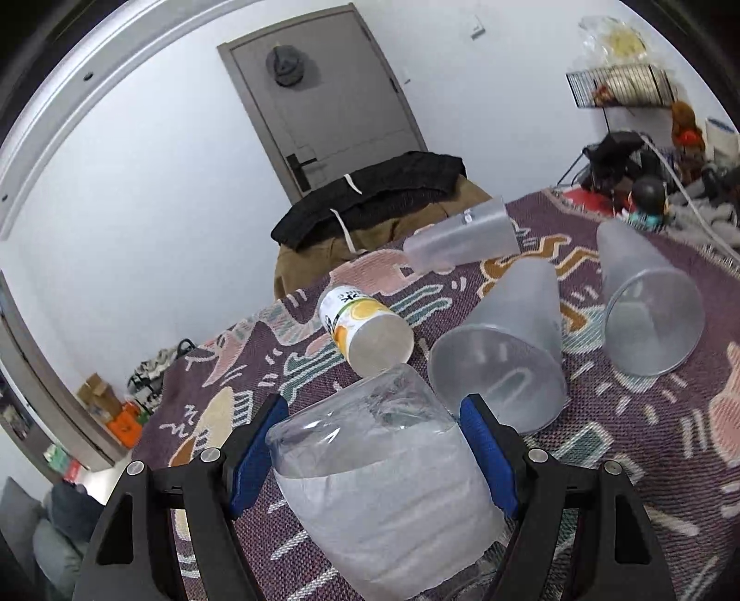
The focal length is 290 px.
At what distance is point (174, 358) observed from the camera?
148.9 centimetres

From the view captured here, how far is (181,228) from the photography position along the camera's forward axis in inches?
53.32

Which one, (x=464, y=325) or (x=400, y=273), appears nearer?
(x=464, y=325)

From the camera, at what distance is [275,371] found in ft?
1.138

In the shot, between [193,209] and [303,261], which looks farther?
[193,209]

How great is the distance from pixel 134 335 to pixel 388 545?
7.310ft

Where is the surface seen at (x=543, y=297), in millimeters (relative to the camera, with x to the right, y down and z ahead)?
(122, -17, 177)

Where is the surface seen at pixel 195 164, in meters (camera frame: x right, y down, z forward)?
(-1.018, -0.901, 1.224)

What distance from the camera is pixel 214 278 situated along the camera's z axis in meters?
1.549

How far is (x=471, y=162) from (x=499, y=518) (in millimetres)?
1511

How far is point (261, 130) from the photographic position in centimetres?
124.5

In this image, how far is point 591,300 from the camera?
22.2cm

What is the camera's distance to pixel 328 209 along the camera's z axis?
63.6 centimetres

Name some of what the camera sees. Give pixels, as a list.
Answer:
- patterned woven blanket (648, 444)
- clear plastic cup (379, 486)

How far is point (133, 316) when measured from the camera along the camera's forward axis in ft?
4.768

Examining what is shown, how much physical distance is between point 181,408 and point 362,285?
350 millimetres

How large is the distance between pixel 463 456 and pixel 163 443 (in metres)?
0.400

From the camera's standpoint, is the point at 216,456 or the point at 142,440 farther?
the point at 142,440
